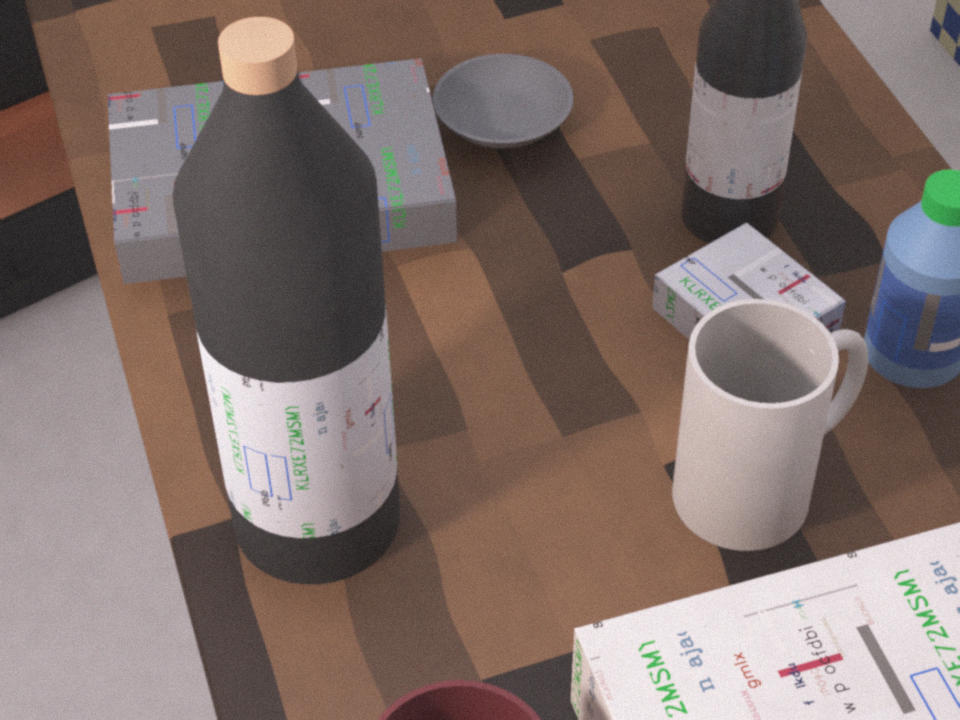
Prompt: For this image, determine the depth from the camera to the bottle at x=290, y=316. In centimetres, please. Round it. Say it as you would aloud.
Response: Seventy-five centimetres

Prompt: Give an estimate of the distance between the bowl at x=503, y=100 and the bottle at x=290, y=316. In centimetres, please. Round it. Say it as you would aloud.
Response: Forty-four centimetres

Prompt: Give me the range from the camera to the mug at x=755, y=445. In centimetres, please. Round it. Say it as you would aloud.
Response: Eighty-five centimetres

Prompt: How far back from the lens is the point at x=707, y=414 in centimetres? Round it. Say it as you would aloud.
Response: Eighty-five centimetres

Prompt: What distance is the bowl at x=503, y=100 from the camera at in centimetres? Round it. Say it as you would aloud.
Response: One hundred fifteen centimetres

